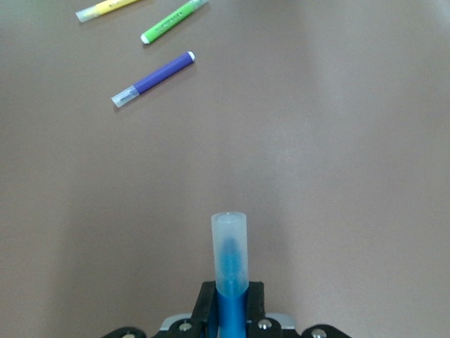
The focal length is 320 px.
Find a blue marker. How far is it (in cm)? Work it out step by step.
Location: (186, 58)
Edge pixels: (115, 103), (193, 55)
Size in the image = √((193 − 115)² + (103 − 55)²) = 92 px
Physical size ≈ 12.9 cm
Distance = focal length × physical size / size in the image = 320 × 12.9 / 92 = 44.9 cm
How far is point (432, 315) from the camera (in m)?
0.300
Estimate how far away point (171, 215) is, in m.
0.368
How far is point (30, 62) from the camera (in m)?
0.503
